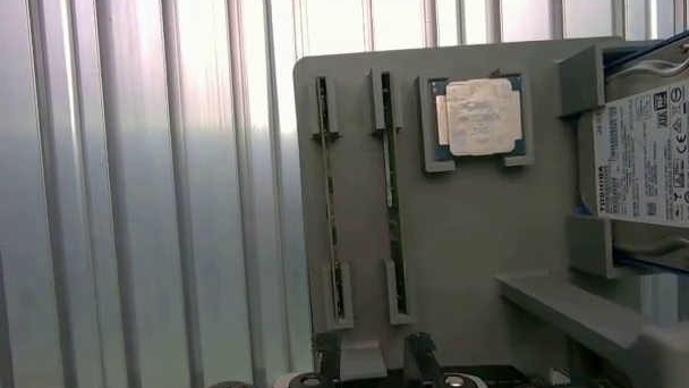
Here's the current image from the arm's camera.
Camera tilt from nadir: 2 degrees
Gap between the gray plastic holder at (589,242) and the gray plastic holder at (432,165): 1.6in
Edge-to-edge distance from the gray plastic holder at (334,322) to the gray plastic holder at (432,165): 2.8in
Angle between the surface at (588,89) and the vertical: 3 degrees
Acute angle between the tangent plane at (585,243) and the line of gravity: 2 degrees
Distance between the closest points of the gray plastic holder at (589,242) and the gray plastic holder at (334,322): 5.3in
